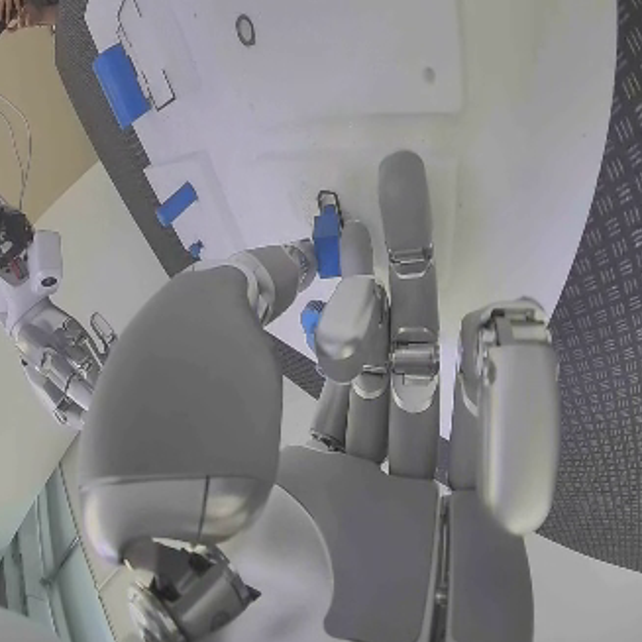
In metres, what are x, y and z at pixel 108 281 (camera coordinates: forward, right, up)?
(1.123, -1.108, 0.150)

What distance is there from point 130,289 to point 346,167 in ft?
5.108

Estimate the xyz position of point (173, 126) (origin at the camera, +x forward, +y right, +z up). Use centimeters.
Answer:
(17.4, -11.9, 12.7)

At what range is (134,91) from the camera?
151mm

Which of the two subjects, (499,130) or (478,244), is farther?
(478,244)

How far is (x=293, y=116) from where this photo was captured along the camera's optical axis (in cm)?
10.4

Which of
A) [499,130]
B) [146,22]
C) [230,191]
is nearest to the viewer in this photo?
[499,130]

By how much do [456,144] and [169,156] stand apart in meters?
0.241

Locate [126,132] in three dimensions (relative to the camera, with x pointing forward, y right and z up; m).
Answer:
(0.250, -0.247, 0.192)

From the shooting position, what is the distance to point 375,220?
118mm

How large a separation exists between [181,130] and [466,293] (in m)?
0.217

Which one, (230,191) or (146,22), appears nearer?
(146,22)

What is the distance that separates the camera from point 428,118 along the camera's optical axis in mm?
78

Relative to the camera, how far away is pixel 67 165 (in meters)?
0.779

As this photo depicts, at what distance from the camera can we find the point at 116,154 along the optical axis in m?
0.315

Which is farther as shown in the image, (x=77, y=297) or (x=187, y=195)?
(x=77, y=297)

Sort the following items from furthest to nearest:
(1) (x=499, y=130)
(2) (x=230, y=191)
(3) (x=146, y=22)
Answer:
(2) (x=230, y=191) → (3) (x=146, y=22) → (1) (x=499, y=130)

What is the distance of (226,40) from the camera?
9.4cm

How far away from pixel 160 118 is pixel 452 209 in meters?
0.233

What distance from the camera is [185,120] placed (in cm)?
16.0

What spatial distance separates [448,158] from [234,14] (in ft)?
0.338

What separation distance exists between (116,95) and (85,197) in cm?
124.9

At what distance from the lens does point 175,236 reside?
0.363 metres
